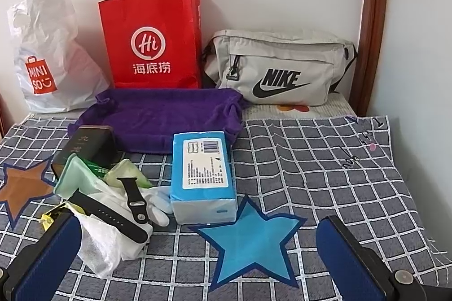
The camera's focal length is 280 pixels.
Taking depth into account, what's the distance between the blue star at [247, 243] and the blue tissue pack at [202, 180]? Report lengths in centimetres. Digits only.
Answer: 11.0
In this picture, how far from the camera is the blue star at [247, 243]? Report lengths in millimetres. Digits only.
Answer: 359
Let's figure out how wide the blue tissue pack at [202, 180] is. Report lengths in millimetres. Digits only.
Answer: 88
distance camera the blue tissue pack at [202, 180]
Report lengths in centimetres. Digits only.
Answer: 39.1
